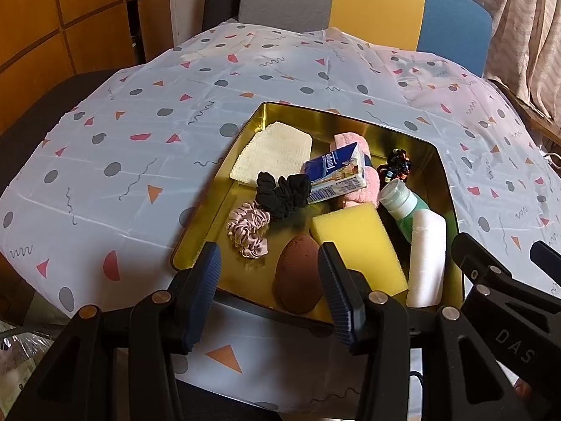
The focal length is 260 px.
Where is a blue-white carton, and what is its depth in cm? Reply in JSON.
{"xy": [337, 172], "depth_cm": 27.1}
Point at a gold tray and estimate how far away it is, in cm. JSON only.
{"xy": [208, 205], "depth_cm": 26.2}
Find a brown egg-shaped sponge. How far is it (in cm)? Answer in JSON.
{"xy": [300, 281], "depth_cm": 21.0}
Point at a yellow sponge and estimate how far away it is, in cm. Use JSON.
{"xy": [358, 243], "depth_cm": 23.1}
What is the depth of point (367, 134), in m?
0.36
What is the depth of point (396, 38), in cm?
82.8
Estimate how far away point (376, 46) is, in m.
0.84
